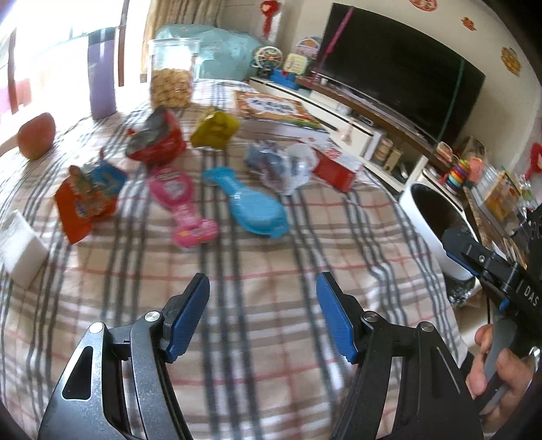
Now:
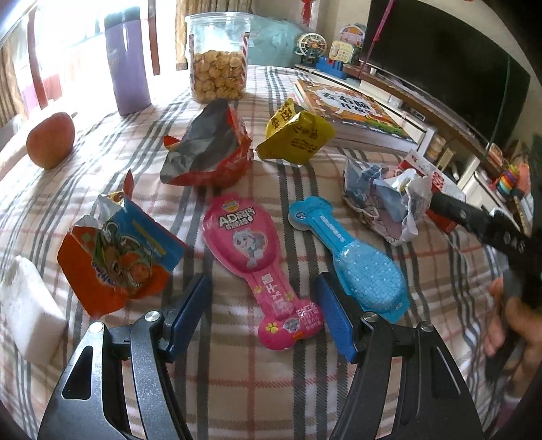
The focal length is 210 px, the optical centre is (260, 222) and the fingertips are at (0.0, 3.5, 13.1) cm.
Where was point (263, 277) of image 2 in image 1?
[180, 206]
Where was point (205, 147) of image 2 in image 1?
[153, 137]
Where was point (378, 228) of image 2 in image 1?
[268, 184]
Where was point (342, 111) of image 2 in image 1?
[263, 112]
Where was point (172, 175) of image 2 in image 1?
[131, 153]
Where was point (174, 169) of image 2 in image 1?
[132, 150]
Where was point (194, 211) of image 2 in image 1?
[144, 178]
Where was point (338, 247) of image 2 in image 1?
[233, 192]
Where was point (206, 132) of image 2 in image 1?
[154, 126]
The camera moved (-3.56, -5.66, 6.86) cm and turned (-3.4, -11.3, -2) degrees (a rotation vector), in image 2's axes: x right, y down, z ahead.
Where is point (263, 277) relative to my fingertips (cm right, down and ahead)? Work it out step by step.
In image 1: (180, 206)
Lens distortion: small
With the camera's turn undone = (180, 206) rotated by (3.4, 11.3, 2) degrees = (225, 193)
Disparity in y = 193 - 277 = -84 px
Pixels from centre = 193 - 222 = -29 px
Depth = (focal length * move down - pixels from centre * move ahead) / disparity = (210 * (-5.66) - (-29) * 6.86) / (-84) = (-1188.6 - (-198.94)) / (-84) = -989.66 / (-84) = 11.8 cm
Right of the camera = (x - centre x) * depth / focal length = (263 - 260) * 11.8 / 210 = 0.2 cm
Down from the camera = (y - centre y) * depth / focal length = (277 - 222) * 11.8 / 210 = 3.1 cm
Offset = (right, down, depth) - fingertips = (0.2, 3.1, 11.8) - (0.0, 3.5, 13.1) = (0.2, -0.4, -1.3) cm
Between the fingers? yes
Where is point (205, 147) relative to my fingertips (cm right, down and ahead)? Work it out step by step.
In image 1: (153, 137)
Lens distortion: too large to triangulate
Estimated depth ~ 12.0 cm
Right of the camera ~ -3.4 cm
Down from the camera ~ -4.7 cm
Offset = (right, down, depth) - fingertips = (-3.4, -4.7, 12.0) - (0.0, 3.5, 13.1) = (-3.4, -8.2, -1.1) cm
Between the fingers? no
